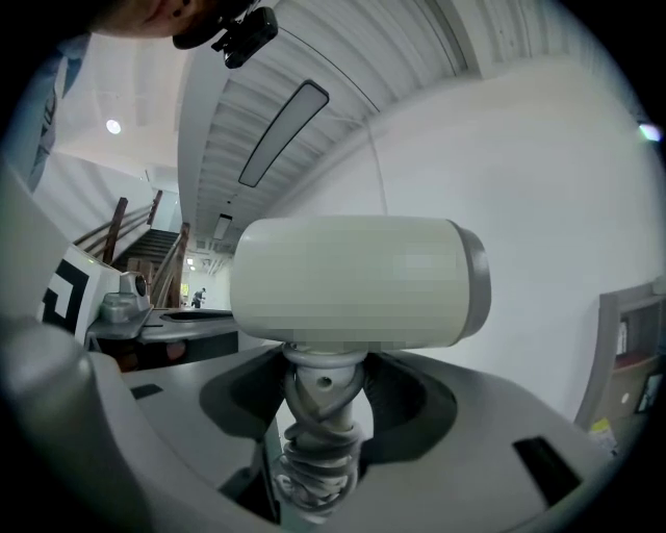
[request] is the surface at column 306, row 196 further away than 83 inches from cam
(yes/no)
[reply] no
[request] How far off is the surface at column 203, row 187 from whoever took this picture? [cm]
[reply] 176.5 centimeters
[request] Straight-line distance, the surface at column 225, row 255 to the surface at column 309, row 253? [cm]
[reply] 541.2 centimeters
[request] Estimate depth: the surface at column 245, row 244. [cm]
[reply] 6.6 centimeters
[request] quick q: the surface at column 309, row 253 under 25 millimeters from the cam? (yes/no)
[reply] no
